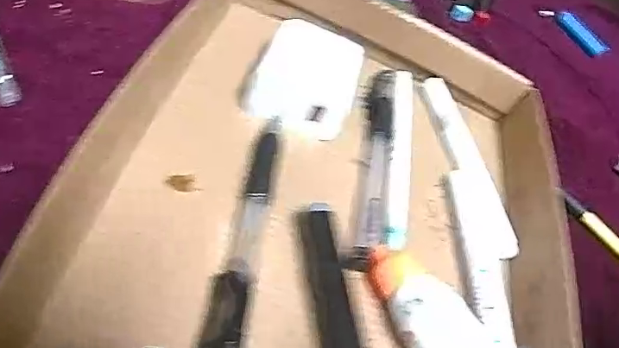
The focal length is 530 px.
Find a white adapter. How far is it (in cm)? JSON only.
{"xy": [306, 73], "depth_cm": 25.2}
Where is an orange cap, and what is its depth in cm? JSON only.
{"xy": [393, 269], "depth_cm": 21.2}
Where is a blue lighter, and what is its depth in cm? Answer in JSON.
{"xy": [583, 32], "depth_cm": 56.8}
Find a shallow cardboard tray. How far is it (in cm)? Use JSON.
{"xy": [99, 237], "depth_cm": 18.8}
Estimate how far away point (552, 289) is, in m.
0.233
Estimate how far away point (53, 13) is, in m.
0.246
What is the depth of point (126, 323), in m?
0.173
